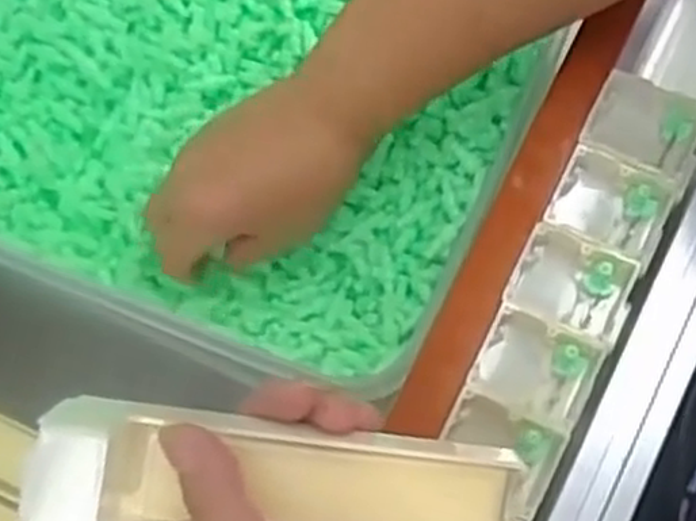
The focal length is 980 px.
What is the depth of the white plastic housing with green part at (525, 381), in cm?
37.1
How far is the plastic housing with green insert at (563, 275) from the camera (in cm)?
38.4
